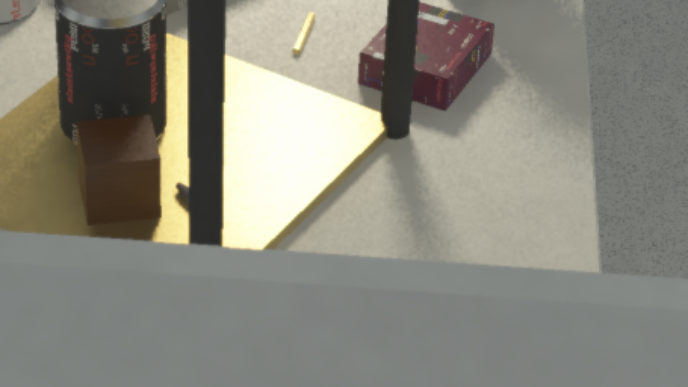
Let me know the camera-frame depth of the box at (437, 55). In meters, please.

1.52 m.

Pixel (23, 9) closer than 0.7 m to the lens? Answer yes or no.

No.

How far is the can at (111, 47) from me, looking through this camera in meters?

1.38 m.

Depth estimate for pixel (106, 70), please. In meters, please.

1.39 m.

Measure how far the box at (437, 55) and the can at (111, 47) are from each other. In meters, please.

0.26 m.

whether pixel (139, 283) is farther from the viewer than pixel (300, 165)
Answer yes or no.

No.

